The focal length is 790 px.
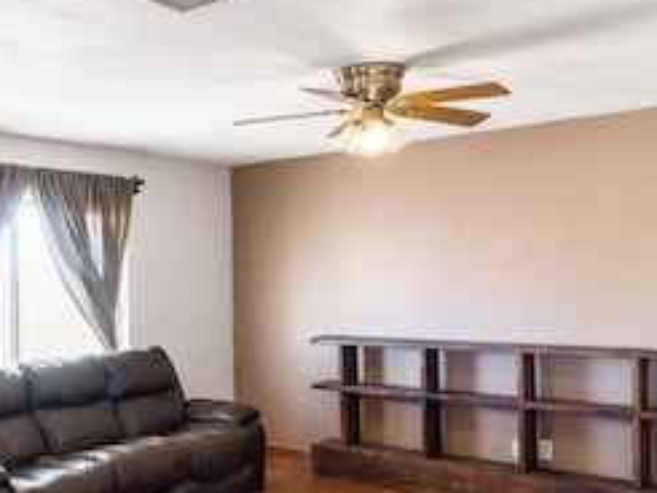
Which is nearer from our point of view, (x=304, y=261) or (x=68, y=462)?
(x=68, y=462)

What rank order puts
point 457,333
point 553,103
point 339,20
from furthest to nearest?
1. point 457,333
2. point 553,103
3. point 339,20

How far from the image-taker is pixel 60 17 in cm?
285

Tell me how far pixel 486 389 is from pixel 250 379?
2072 mm

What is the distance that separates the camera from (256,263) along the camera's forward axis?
22.1ft

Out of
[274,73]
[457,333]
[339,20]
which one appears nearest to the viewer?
[339,20]

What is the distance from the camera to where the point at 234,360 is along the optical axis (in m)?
6.83

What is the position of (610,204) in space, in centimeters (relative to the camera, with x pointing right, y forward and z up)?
(167, 526, 24)

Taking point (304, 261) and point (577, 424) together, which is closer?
point (577, 424)

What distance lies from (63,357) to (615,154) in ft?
12.2

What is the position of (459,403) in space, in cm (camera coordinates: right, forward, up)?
(84, 547, -106)

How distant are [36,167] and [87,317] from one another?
3.66 ft

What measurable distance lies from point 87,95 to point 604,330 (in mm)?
3428

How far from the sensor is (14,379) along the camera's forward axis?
4.46 metres

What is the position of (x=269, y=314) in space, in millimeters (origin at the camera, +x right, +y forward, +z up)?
(-525, 6661, -583)

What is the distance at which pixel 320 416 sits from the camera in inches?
250

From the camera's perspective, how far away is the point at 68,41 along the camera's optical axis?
3137mm

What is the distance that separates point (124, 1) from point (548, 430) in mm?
3978

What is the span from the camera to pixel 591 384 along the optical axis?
17.4ft

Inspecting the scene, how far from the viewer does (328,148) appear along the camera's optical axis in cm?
615

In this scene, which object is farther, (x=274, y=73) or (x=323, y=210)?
(x=323, y=210)

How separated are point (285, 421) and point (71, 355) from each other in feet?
6.55

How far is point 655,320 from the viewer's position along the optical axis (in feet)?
16.7
